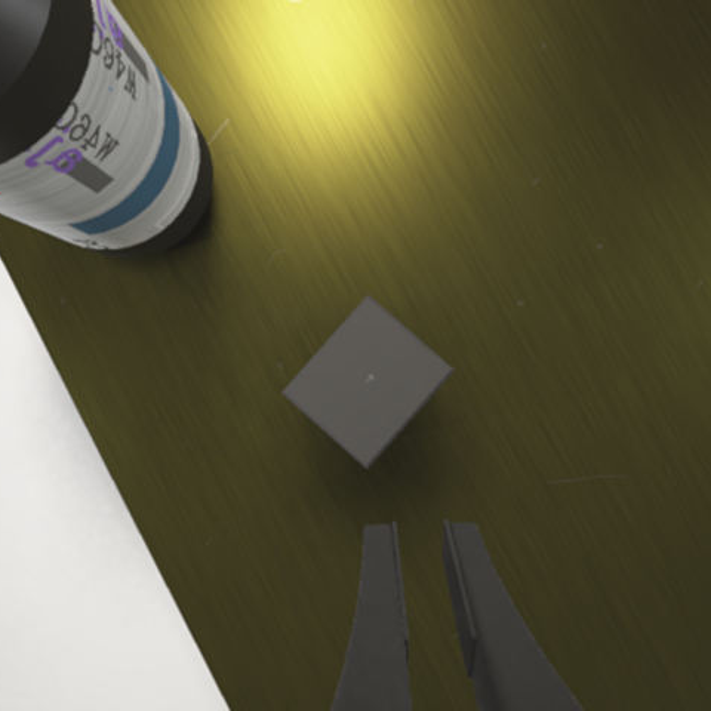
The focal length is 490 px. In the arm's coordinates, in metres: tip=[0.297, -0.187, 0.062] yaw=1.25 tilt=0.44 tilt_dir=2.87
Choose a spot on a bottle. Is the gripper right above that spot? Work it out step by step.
Bottle: pixel (43, 120)
Spot straight below the gripper: (391, 448)
Error right in the image ≈ -0.071 m
Error up in the image ≈ 0.078 m
Image right, in the arm's axes = (cos(yaw), sin(yaw)) = (cos(1.25), sin(1.25)) = (0.315, 0.949)
Image up, in the arm's axes = (-sin(yaw), cos(yaw)) = (-0.949, 0.315)
Move = error right × image right + error up × image up = -0.071 × (0.315, 0.949) + 0.078 × (-0.949, 0.315) = (-0.096, -0.043) m
New position = tip + move = (0.297, -0.187) + (-0.096, -0.043) = (0.201, -0.230) m
Length of the move = √((-0.096)² + (-0.043)²) = 0.105 m
Lined up (within 0.02 m)? 0.105 ≥ 0.02, so no
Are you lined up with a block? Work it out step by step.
Block: pixel (368, 381)
Spot straight below the gripper: (391, 448)
Error right in the image ≈ -0.008 m
Error up in the image ≈ 0.025 m
Image right, in the arm's axes = (cos(yaw), sin(yaw)) = (cos(1.25), sin(1.25)) = (0.315, 0.949)
Image up, in the arm's axes = (-sin(yaw), cos(yaw)) = (-0.949, 0.315)
Move = error right × image right + error up × image up = -0.008 × (0.315, 0.949) + 0.025 × (-0.949, 0.315) = (-0.026, 0.000) m
New position = tip + move = (0.297, -0.187) + (-0.026, 0.000) = (0.271, -0.187) m
Length of the move = √((-0.026)² + 0.000²) = 0.026 m
Lined up (within 0.02 m)? 0.026 ≥ 0.02, so no
